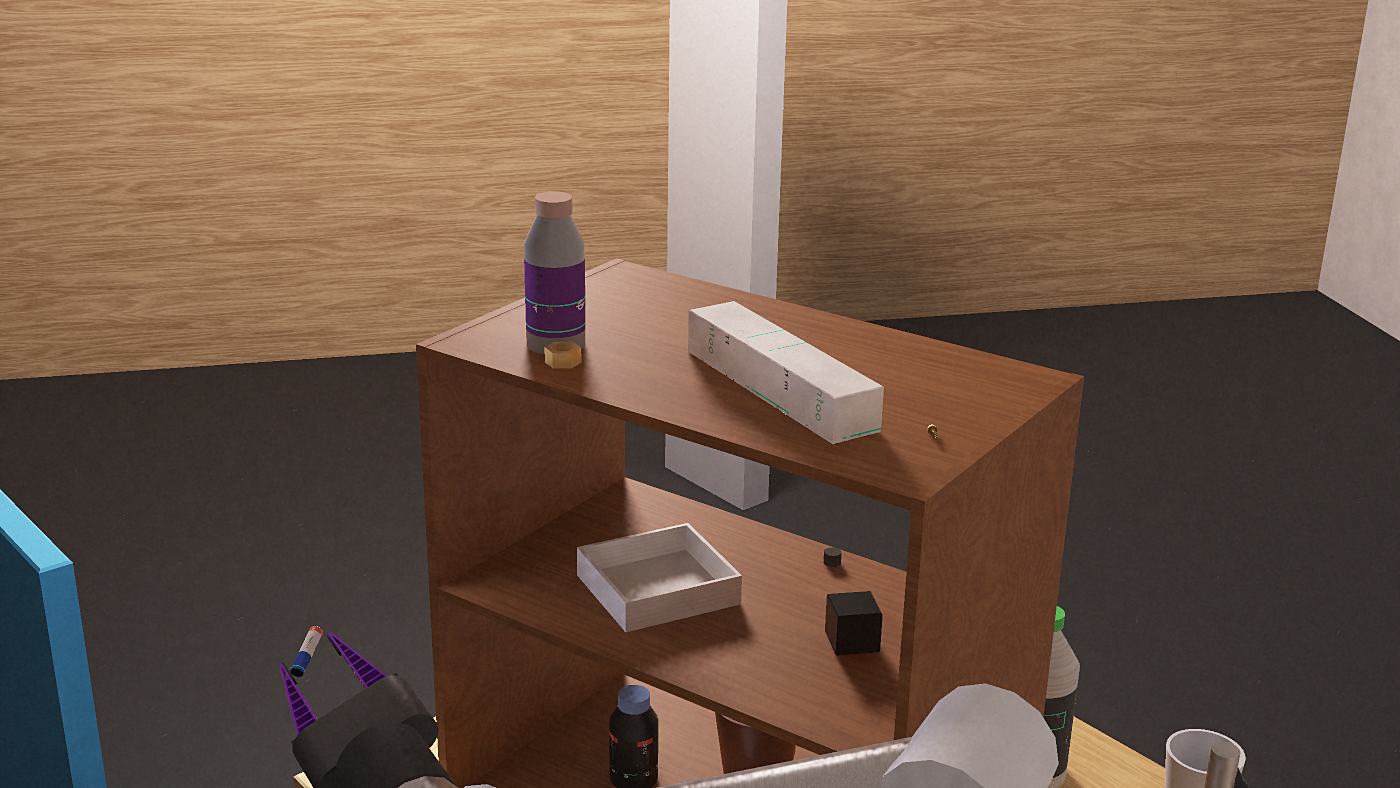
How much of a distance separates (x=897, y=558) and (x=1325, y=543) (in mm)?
1022

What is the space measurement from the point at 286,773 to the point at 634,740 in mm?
1688

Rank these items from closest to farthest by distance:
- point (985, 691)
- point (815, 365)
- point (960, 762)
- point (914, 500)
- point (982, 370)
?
point (960, 762) < point (985, 691) < point (914, 500) < point (815, 365) < point (982, 370)

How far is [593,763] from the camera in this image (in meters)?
1.633

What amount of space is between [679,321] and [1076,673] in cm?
51.1

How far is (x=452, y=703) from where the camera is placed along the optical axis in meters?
1.543

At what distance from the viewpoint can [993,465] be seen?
4.070 ft

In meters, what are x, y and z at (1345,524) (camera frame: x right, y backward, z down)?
(1.549, -4.031, 0.313)

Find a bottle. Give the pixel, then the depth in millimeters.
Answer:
[554,275], 1353 millimeters

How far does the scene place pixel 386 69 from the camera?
458.0cm

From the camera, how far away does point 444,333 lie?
4.655ft

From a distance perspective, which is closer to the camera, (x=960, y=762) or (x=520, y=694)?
(x=960, y=762)

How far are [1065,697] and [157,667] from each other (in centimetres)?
231.2

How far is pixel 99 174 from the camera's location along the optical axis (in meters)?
4.519

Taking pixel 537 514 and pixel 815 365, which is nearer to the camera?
pixel 815 365

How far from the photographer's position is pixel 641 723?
61.78 inches

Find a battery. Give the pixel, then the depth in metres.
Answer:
(306, 651), 1.299 metres

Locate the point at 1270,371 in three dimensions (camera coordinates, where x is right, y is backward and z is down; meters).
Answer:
(1.664, -4.899, -0.066)

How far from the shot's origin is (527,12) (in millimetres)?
4604
